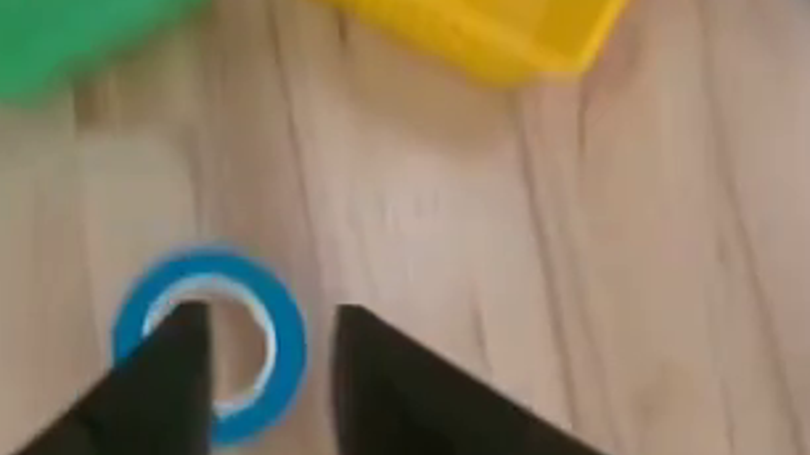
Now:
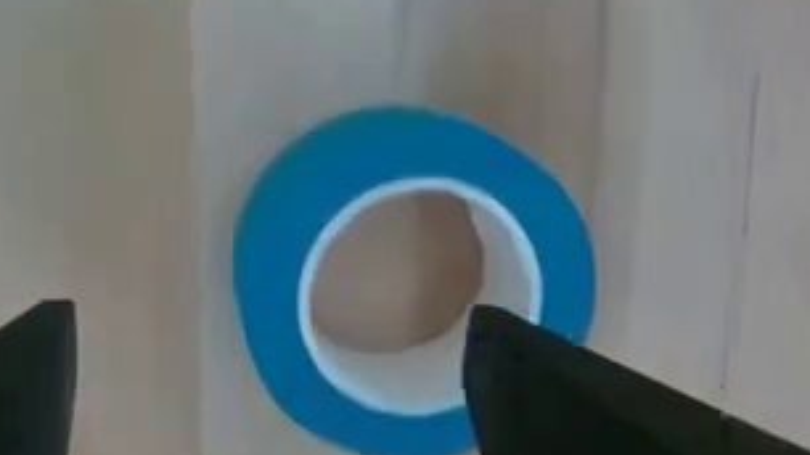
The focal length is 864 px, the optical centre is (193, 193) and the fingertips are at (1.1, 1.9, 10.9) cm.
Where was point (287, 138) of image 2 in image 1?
[141, 266]
